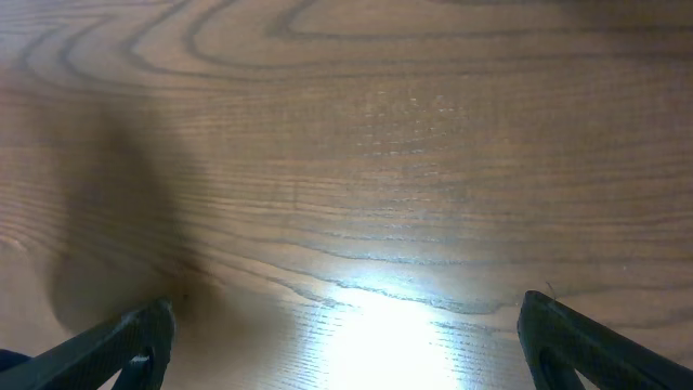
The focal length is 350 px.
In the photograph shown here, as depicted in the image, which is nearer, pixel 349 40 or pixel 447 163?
pixel 447 163

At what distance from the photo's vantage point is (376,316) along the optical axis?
0.954ft

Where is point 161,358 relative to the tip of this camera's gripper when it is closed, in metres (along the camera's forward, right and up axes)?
(-0.005, -0.047, -0.008)

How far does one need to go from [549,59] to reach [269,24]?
0.230 meters

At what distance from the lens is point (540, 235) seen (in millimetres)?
242

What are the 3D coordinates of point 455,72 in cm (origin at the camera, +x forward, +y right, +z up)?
(25.8, 8.3, 8.9)

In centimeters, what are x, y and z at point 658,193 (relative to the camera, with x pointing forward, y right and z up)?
(21.6, 19.6, 0.0)

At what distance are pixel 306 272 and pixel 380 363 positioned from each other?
0.098m

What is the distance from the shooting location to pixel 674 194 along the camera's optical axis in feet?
0.701

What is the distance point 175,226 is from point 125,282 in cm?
10.8

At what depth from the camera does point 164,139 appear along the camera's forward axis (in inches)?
14.62

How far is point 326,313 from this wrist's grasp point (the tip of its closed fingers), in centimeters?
22.5

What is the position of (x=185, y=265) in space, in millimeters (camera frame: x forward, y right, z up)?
(368, -166, -76)

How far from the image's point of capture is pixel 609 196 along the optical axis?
0.226 metres

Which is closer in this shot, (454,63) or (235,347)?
(454,63)

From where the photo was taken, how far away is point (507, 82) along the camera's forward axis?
0.805 ft

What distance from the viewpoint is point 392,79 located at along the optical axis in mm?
276

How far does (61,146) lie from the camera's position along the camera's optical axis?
438mm

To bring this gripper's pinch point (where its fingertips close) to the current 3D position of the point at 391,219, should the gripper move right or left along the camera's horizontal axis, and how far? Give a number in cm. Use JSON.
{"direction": "right", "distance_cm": 3.9}

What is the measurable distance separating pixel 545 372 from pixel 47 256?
584 millimetres

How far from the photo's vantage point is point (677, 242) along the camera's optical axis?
0.214 meters

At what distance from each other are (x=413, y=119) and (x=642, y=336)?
0.208 meters

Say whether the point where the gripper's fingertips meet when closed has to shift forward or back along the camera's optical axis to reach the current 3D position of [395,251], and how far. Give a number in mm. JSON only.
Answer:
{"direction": "forward", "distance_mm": 187}

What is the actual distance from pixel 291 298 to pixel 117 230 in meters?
0.238

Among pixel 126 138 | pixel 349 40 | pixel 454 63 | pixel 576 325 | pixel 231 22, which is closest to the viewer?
pixel 576 325

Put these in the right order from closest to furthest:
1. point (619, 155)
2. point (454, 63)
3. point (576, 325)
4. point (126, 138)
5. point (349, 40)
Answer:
1. point (576, 325)
2. point (619, 155)
3. point (454, 63)
4. point (349, 40)
5. point (126, 138)

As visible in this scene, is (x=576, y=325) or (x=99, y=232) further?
(x=99, y=232)
